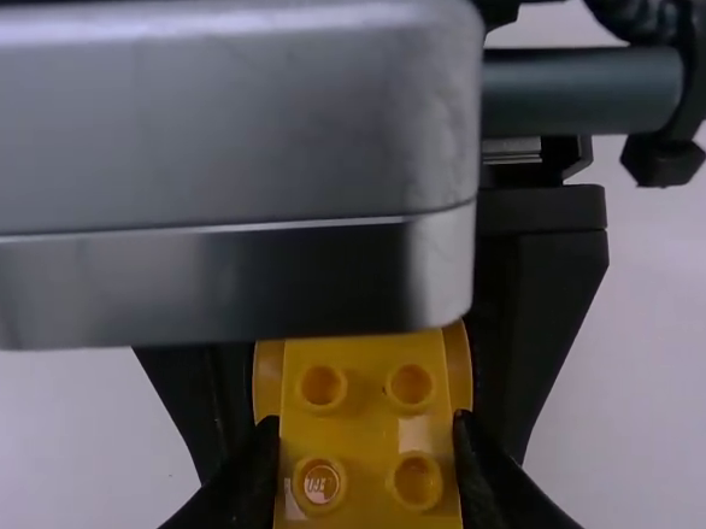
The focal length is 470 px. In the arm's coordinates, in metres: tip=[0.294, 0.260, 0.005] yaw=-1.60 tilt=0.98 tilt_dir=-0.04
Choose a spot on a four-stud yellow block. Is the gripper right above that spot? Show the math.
Four-stud yellow block: pixel (369, 436)
Where the gripper would land: (367, 441)
Gap right in the image ≈ 0.000 m
Gap up in the image ≈ -0.001 m
Image right, in the arm's axes = (cos(yaw), sin(yaw)) = (cos(-1.60), sin(-1.60)) = (-0.029, -1.000)
Image up, in the arm's axes = (-sin(yaw), cos(yaw)) = (1.000, -0.029)
Move = gap right · image right + gap up · image up = 0.000 · (-0.029, -1.000) + (-0.001) · (1.000, -0.029) = (-0.001, 0.000) m
New position = tip + move = (0.294, 0.260) + (-0.001, 0.000) = (0.293, 0.260) m
Length of the move = √((-0.001)² + 0.000²) = 0.001 m
Lined up (within 0.02 m)? 0.001 < 0.02, so yes
